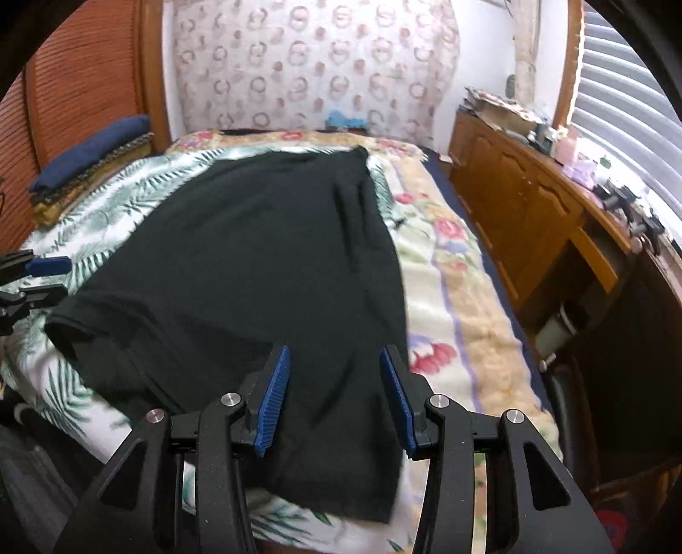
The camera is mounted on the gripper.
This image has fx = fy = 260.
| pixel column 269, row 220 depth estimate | 22.1 centimeters |
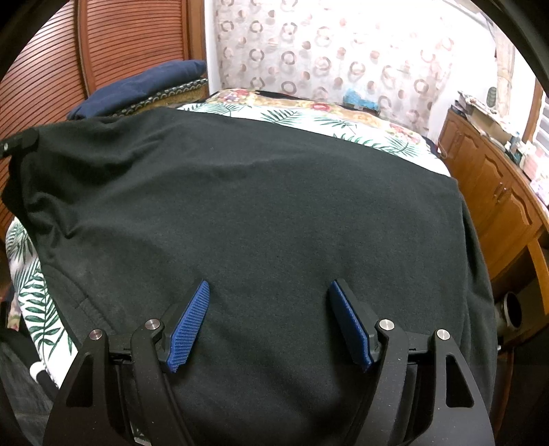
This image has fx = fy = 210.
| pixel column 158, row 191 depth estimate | 17.3 centimeters |
